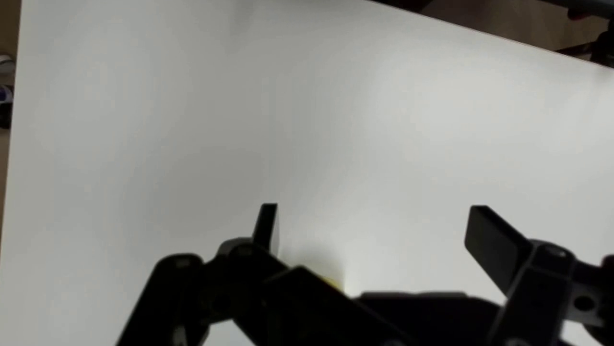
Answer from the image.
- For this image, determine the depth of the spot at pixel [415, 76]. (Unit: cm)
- 51.1 cm.
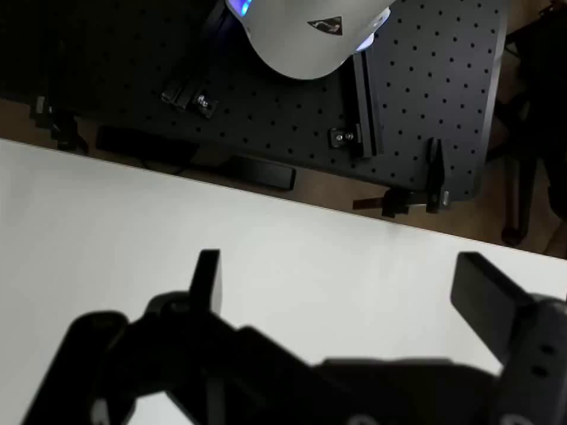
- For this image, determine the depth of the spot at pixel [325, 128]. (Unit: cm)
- 61.0 cm.
